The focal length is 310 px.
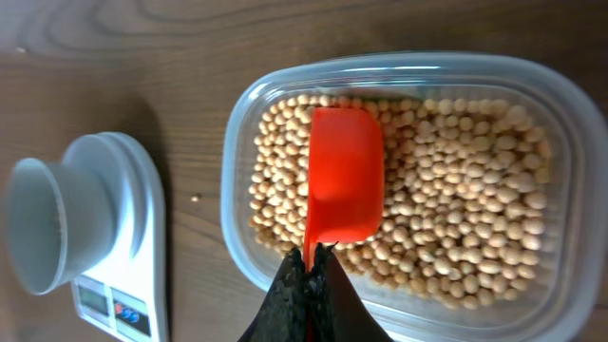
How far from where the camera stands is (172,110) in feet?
0.977

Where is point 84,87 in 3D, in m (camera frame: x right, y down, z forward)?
(-0.268, -0.100, 0.377)

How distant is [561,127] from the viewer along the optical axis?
10.6 centimetres

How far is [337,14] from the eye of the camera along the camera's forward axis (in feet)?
0.696

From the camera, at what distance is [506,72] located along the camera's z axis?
0.111 m

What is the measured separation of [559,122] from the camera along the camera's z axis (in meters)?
0.107

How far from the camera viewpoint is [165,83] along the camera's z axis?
0.302m

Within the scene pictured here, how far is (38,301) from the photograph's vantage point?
1.508 feet

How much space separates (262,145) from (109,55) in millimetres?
285

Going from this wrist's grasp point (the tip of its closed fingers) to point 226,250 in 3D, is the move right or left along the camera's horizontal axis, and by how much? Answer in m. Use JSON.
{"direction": "left", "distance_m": 0.065}

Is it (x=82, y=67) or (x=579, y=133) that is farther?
(x=82, y=67)

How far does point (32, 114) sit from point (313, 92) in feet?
1.625

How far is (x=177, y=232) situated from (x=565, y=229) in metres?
0.291

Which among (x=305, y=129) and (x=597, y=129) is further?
(x=305, y=129)

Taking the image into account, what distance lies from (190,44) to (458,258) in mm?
274

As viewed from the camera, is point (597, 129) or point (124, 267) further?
point (124, 267)

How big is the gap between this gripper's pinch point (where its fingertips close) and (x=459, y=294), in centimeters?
8.3

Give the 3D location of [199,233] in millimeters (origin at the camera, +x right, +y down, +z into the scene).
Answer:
(-94, 59, 286)

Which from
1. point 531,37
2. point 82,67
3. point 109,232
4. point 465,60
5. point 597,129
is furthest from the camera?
point 82,67

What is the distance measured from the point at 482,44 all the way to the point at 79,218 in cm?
31.4

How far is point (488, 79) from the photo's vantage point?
0.384 feet

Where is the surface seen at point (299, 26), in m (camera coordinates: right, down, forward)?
(-0.001, -0.106, 0.227)

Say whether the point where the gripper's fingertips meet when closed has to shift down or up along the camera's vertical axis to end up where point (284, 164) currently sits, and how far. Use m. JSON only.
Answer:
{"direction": "up", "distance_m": 0.037}

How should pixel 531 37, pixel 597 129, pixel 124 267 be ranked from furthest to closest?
pixel 124 267 → pixel 531 37 → pixel 597 129

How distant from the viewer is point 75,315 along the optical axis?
40.7 centimetres

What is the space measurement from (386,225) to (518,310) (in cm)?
6.2

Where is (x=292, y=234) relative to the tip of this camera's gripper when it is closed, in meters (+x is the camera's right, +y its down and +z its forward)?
(-0.005, 0.002, 0.079)
